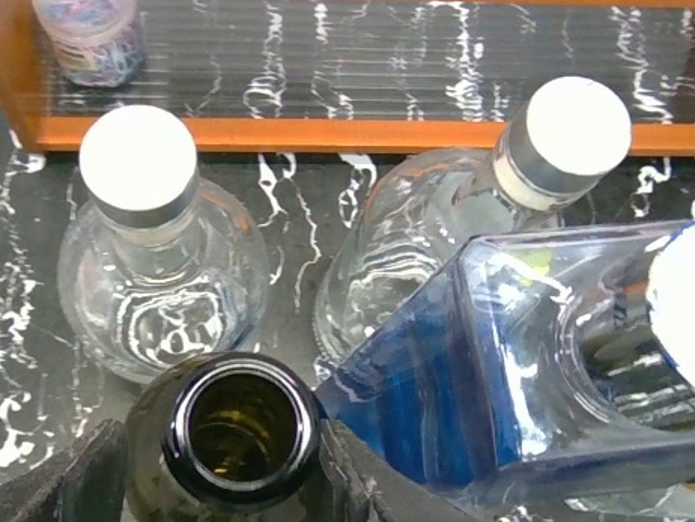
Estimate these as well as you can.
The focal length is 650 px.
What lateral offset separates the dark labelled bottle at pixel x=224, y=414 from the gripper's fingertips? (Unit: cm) Right: 0.2 cm
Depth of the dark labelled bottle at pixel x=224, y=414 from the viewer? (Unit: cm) 13.9 cm
